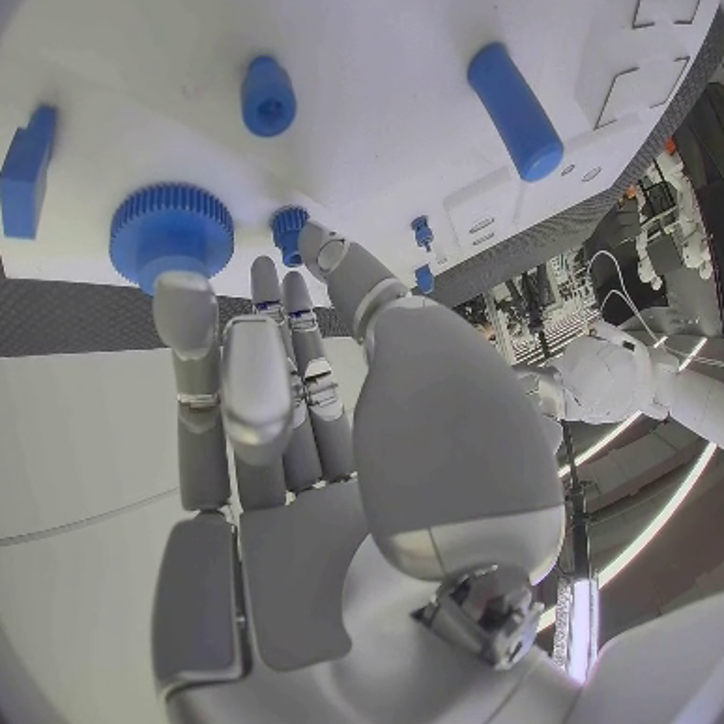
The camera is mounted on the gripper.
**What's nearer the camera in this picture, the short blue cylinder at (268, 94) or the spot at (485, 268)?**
the short blue cylinder at (268, 94)

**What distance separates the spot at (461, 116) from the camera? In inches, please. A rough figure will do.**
~3 inches

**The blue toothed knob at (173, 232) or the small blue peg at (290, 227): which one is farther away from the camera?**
the small blue peg

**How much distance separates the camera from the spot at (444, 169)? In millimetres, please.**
~130 millimetres

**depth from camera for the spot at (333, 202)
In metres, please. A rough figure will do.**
~0.11 metres

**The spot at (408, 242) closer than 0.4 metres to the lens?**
yes

